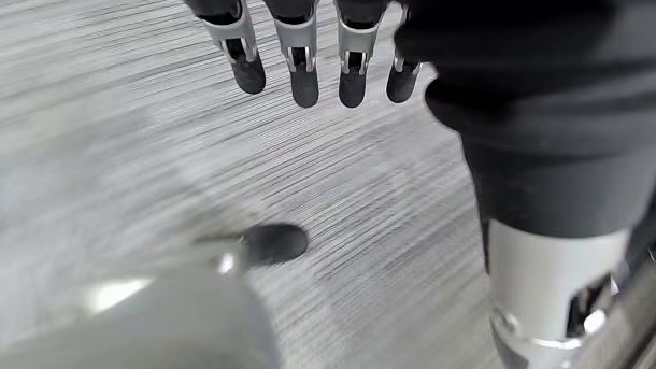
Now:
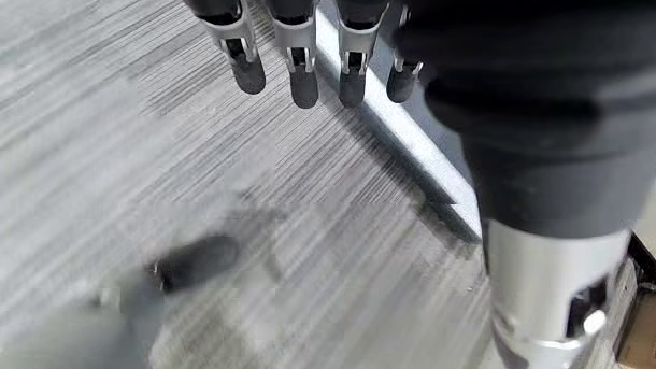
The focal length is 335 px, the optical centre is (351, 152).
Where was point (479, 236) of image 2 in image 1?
hidden
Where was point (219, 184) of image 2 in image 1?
[359, 168]
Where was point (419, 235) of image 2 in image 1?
hidden
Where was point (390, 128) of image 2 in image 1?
hidden
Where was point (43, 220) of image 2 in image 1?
[228, 156]
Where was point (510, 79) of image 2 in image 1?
on the gripper
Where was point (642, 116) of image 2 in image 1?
on the gripper
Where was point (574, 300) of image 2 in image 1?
on the gripper
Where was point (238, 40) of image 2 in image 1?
on the gripper
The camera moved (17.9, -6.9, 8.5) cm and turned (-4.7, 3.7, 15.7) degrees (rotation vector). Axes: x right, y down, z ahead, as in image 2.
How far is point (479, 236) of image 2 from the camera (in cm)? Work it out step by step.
In image 1: hidden, so can't triangulate
Estimated depth: about 59.2 cm
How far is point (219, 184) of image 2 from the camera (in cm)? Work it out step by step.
In image 1: (359, 168)
Lens distortion: small
With the camera's turn undone = (359, 168) rotated by (4.7, -3.7, -15.7) degrees = (338, 141)
Disparity in x = 338 - 219 = 119 px
Pixels from centre = 338 - 351 = -13 px
Depth = (focal length * move right - pixels from centre * move ahead) / disparity = (335 * 17.9 - (-13) * 8.5) / 119 = (5996.5 - (-110.5)) / 119 = 6107 / 119 = 51.3 cm
